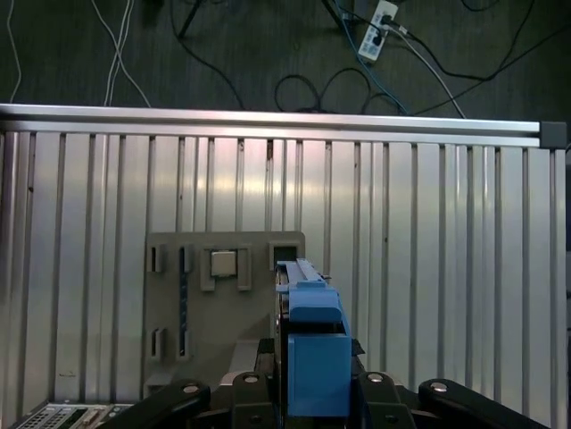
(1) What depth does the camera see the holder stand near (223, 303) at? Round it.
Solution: 0.46 metres
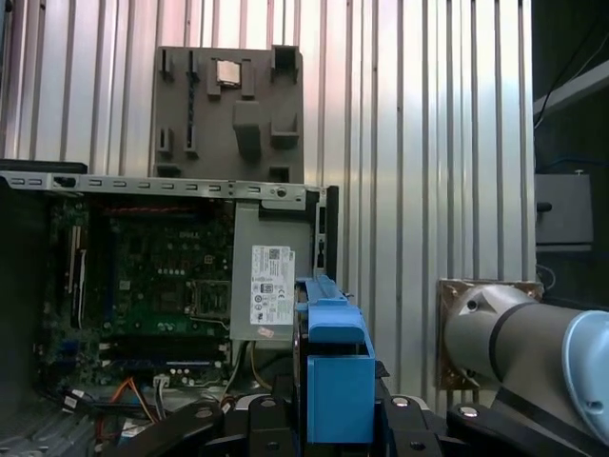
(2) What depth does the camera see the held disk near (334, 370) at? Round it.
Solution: 0.11 metres
